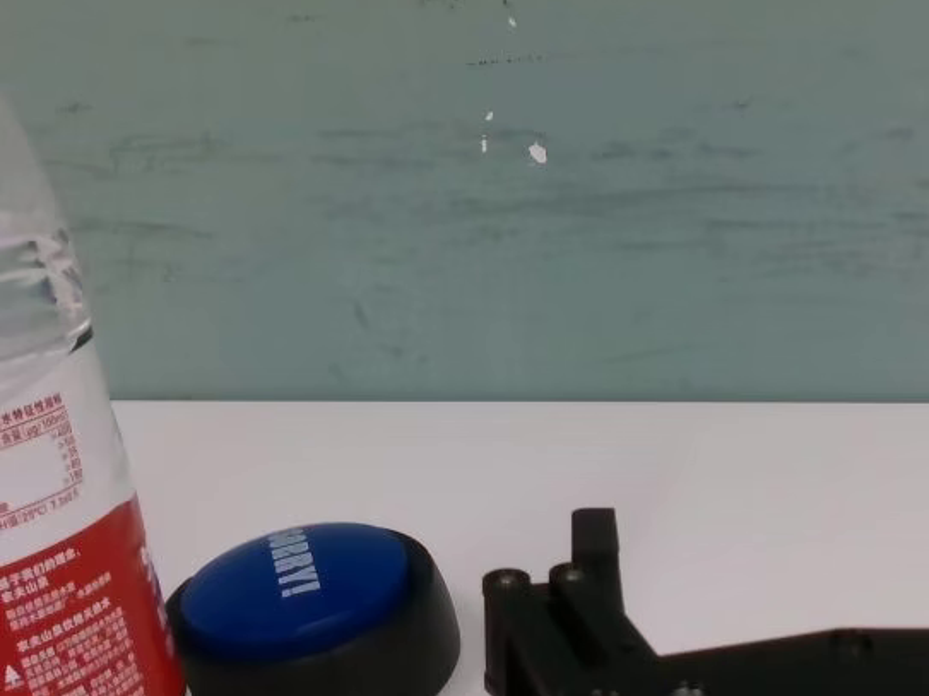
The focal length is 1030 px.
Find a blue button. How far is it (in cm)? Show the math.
Pixel: (301, 590)
Edge pixels: (185, 620), (406, 565)
Size in the image = √((406 − 185)² + (620 − 565)²) = 228 px
True size ≈ 6.1 cm
Distance = focal length × true size / size in the image = 1030 × 6.1 / 228 = 27.6 cm
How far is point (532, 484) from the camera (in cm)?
43.1
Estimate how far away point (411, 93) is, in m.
0.486
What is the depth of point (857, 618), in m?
0.317
